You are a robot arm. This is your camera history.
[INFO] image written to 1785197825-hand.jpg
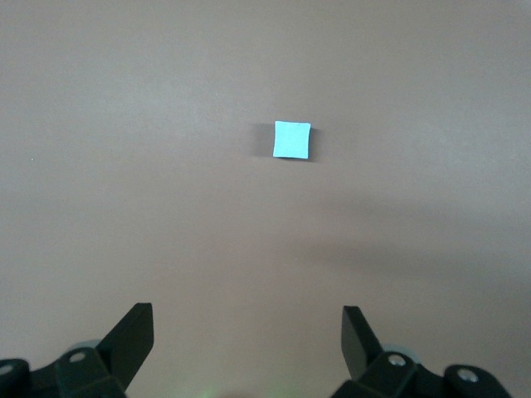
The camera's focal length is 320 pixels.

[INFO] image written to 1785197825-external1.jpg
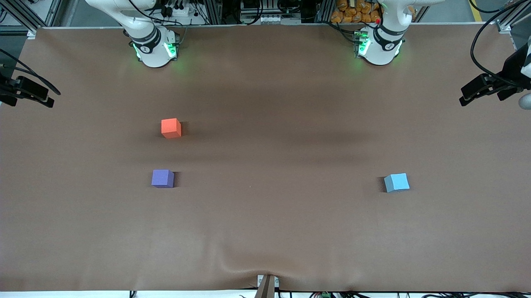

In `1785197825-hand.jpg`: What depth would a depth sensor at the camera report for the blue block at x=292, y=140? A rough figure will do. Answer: 538 millimetres
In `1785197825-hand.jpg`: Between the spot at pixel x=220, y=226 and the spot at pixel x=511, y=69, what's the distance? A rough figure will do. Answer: 602 millimetres
